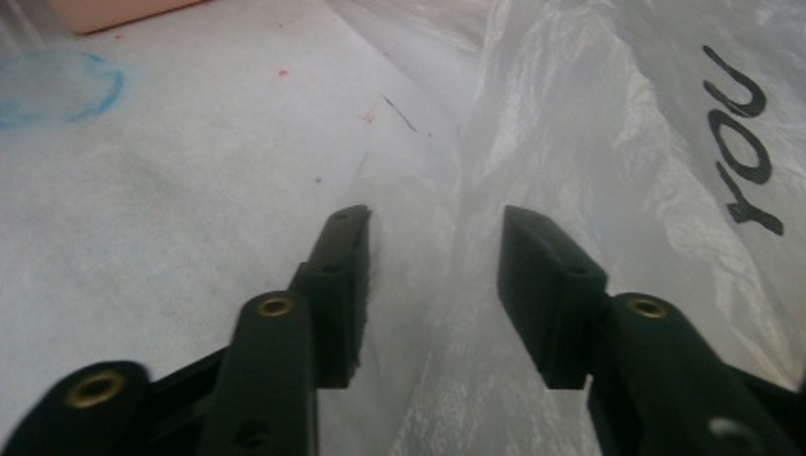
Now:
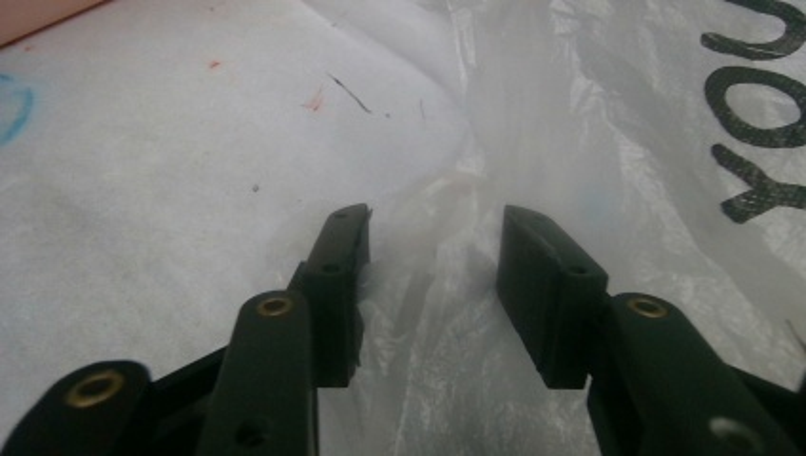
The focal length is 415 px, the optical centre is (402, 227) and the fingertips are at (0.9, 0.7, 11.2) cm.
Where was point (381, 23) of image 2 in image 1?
[425, 58]
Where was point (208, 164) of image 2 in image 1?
[277, 155]
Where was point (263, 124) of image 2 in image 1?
[325, 128]
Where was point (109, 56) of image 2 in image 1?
[190, 52]
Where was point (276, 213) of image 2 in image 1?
[336, 203]
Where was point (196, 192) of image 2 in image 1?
[267, 177]
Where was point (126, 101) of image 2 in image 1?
[206, 93]
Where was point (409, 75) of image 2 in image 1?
[448, 104]
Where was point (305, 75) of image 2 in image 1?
[361, 92]
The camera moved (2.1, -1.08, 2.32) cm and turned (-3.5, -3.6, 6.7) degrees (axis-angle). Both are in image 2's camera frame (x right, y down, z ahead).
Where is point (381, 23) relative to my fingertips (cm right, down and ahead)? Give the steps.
Same point in image 1: (425, 58)
Lens distortion: small
With the camera's turn undone = (425, 58) rotated by (3.5, 3.6, -6.7) degrees = (430, 24)
Parallax in x = 430 - 381 = 49 px
Pixels from centre = 430 - 402 = 28 px
Depth = (focal length · move right - pixels from centre · move ahead) / parallax = (415 · 2.1 - 28 · 2.32) / 49 = (871.5 - 64.96) / 49 = 806.54 / 49 = 16.5 cm
Right of the camera = (x - centre x) · depth / focal length = (381 - 402) · 16.5 / 415 = -0.8 cm
Down from the camera = (y - centre y) · depth / focal length = (23 - 227) · 16.5 / 415 = -8.1 cm
From the fingertips = (right, down, depth) - fingertips = (-0.8, -8.1, 16.5) - (0.9, 0.7, 11.2) = (-1.7, -8.8, 5.3) cm
Between the fingers? no
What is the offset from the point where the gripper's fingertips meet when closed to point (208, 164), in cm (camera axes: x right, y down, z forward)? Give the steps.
Same point in image 1: (277, 155)
Lens distortion: small
With the camera's turn undone = (277, 155) rotated by (3.5, 3.6, -6.7) degrees = (295, 144)
Parallax in x = 295 - 208 = 87 px
Pixels from centre = 295 - 402 = -107 px
Depth = (focal length · move right - pixels from centre · move ahead) / parallax = (415 · 2.1 - (-107) · 2.32) / 87 = (871.5 - (-248.24)) / 87 = 1119.74 / 87 = 12.9 cm
Right of the camera = (x - centre x) · depth / focal length = (208 - 402) · 12.9 / 415 = -6.0 cm
Down from the camera = (y - centre y) · depth / focal length = (164 - 227) · 12.9 / 415 = -2.0 cm
From the fingertips = (right, down, depth) - fingertips = (-6.0, -2.0, 12.9) - (0.9, 0.7, 11.2) = (-6.9, -2.7, 1.7) cm
Between the fingers? no
